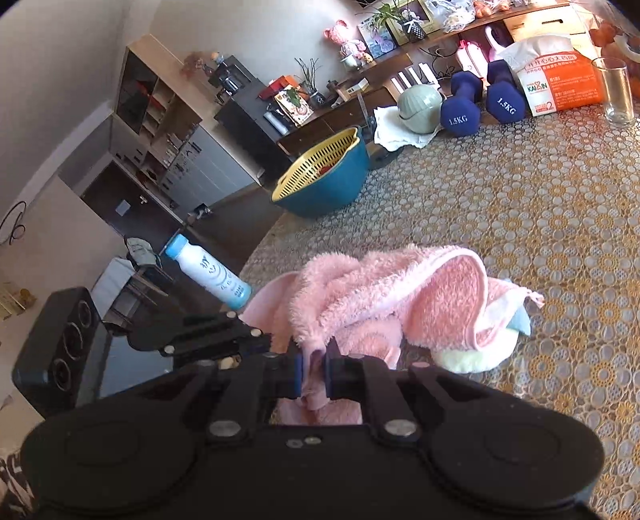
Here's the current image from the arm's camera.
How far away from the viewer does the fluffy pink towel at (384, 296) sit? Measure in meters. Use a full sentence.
Seen from the camera, the fluffy pink towel at (384, 296) lies at a depth of 0.136 m.
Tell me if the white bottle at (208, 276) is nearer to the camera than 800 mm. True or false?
True.
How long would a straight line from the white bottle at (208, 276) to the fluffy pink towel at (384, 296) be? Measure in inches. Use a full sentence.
The distance separating the white bottle at (208, 276) and the fluffy pink towel at (384, 296) is roughly 13.9 in.
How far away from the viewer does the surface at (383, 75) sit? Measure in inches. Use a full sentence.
The surface at (383, 75) sits 58.5 in from the camera.
